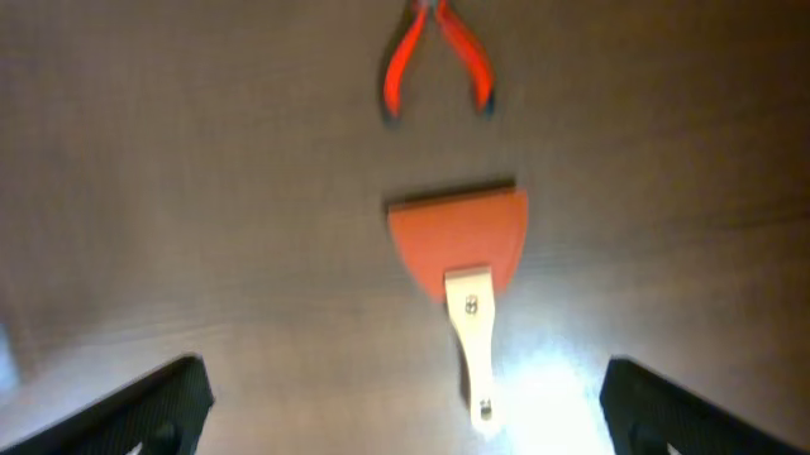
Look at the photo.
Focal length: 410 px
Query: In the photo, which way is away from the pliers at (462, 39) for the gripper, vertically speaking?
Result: down
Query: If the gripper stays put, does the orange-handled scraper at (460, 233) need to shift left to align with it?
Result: yes
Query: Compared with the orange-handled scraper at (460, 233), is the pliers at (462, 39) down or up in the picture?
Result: up
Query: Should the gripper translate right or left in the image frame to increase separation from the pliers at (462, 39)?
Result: left
